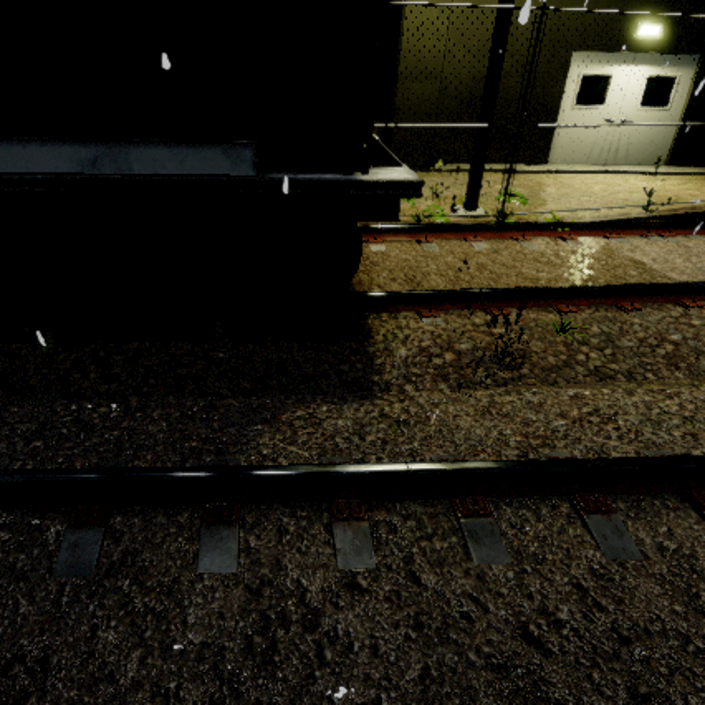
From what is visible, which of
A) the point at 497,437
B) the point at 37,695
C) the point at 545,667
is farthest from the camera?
the point at 497,437

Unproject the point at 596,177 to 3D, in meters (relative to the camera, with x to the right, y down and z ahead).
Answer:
(5.43, -4.02, 12.32)

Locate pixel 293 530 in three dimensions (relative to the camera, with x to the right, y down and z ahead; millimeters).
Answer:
(-344, 960, 3041)

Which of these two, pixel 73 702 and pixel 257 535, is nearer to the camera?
pixel 73 702

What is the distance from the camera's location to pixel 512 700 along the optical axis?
2487 millimetres

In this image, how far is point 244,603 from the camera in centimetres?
267

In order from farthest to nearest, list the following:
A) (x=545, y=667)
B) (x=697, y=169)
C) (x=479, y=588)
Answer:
(x=697, y=169) → (x=479, y=588) → (x=545, y=667)

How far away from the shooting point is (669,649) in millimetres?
2777

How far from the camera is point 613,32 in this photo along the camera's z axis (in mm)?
11522

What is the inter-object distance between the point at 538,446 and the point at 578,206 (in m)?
7.63

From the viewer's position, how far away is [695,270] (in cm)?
704

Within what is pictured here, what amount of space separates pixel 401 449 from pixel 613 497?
1264 mm

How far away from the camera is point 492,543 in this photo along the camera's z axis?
3.12 metres

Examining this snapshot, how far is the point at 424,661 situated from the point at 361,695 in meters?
0.33

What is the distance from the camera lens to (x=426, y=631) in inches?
106

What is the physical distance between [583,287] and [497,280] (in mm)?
914

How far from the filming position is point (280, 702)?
2.34 metres

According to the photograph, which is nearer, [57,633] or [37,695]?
[37,695]

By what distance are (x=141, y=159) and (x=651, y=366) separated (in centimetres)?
473

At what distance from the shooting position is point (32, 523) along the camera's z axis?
2.85 meters

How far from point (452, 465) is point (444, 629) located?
2.87ft

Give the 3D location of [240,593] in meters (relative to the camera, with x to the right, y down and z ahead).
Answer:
(-0.56, 1.16, 2.70)
